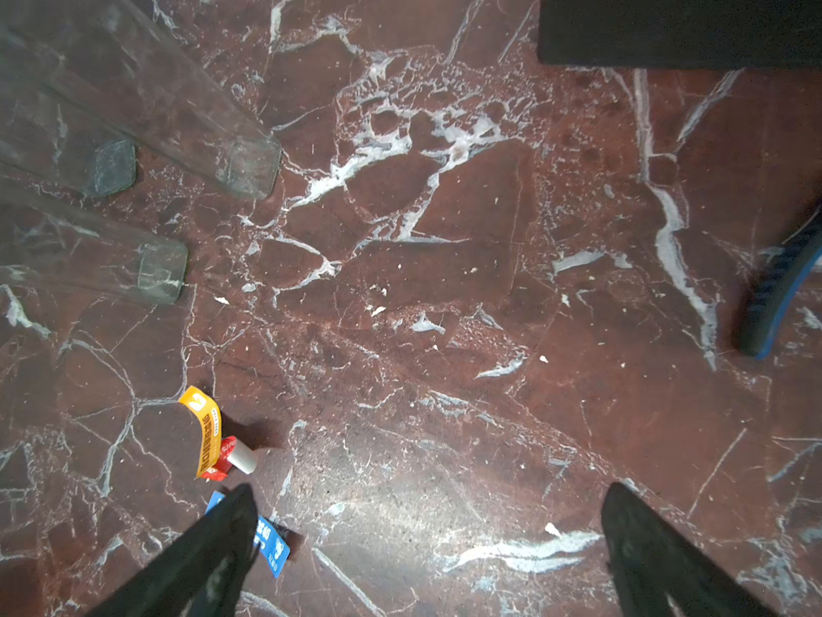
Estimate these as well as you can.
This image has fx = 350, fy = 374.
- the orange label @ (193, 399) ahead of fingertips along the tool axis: 161 mm.
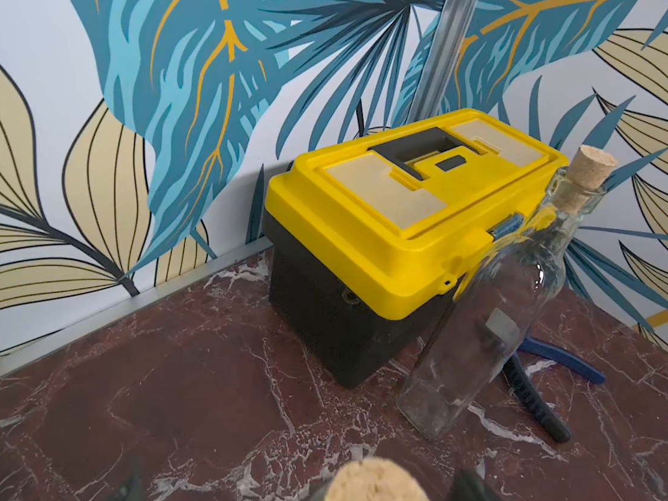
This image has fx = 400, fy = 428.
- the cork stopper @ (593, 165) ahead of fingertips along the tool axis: 172 mm.
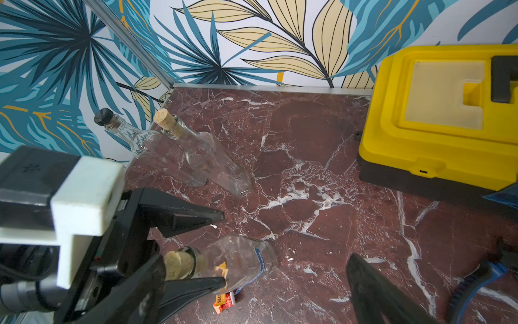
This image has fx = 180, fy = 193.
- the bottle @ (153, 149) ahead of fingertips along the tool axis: 269 mm.
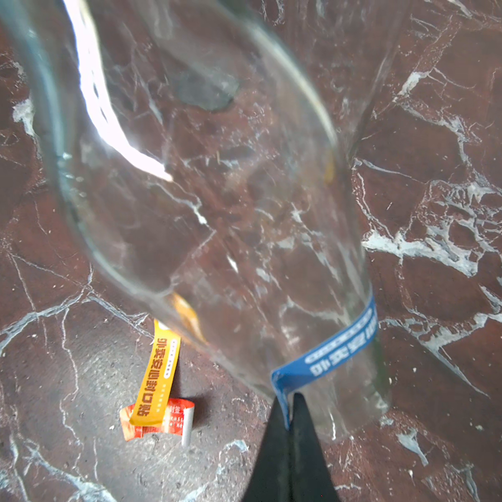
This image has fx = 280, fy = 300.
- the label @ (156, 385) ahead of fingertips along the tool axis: 76 mm.
